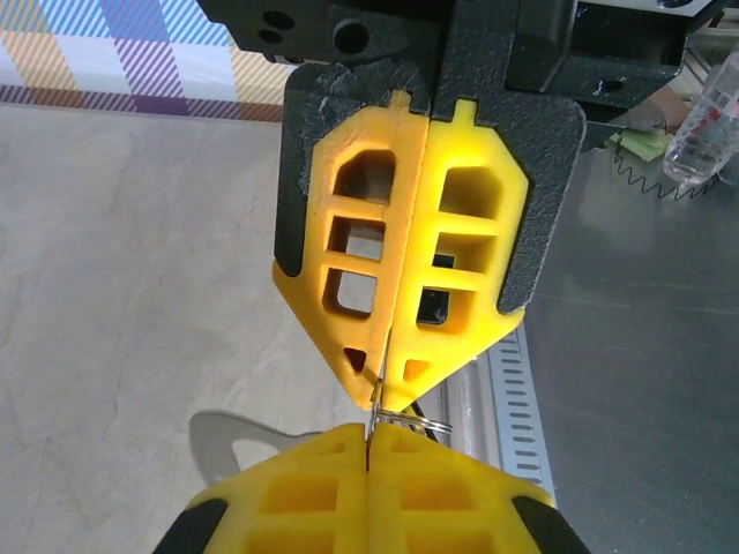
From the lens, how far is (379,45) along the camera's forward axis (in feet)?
0.256

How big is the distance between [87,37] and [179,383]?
0.586m

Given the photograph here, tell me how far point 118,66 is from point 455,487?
2.742 ft

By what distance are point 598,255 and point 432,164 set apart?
0.527m

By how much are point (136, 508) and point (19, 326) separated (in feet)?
0.754

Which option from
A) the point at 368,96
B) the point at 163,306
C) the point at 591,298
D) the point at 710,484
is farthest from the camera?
the point at 591,298

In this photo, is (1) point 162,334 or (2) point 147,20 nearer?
(1) point 162,334

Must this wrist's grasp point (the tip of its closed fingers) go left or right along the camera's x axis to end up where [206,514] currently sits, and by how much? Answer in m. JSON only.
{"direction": "left", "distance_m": 0.022}

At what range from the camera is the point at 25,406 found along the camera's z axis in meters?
0.390

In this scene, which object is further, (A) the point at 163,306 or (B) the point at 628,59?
(A) the point at 163,306

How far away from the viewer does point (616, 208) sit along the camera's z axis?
23.19 inches

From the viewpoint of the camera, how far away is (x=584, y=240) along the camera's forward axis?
21.63 inches

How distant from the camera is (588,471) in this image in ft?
1.237

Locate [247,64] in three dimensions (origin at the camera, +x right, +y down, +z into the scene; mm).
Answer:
(-177, -329, 691)

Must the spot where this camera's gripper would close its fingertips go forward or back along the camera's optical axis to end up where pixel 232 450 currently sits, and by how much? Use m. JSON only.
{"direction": "forward", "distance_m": 0.282}

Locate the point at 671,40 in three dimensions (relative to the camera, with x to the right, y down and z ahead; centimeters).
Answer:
(6.3, -4.9, 9.2)

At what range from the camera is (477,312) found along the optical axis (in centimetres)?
8.8

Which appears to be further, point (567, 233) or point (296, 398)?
point (567, 233)

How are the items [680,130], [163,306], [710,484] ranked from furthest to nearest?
[680,130]
[163,306]
[710,484]

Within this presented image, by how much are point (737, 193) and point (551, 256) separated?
1.055 feet

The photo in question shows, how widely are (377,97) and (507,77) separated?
0.022 meters

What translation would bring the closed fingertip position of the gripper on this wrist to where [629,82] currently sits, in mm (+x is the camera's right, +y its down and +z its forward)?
(58, -78, 6)

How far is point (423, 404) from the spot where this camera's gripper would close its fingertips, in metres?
0.328

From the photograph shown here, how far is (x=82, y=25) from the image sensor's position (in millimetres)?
663

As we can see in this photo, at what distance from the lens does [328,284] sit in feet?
0.299

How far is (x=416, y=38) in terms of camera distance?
0.255 ft

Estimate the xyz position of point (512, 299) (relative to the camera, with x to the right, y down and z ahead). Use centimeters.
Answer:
(2.9, 0.4, 8.7)
